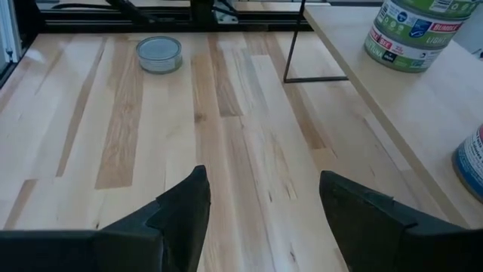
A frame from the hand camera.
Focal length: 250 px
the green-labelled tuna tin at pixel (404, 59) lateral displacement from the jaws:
17.1 centimetres to the right
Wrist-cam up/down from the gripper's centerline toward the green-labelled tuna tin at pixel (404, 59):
up
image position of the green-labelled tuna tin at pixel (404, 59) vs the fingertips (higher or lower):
higher
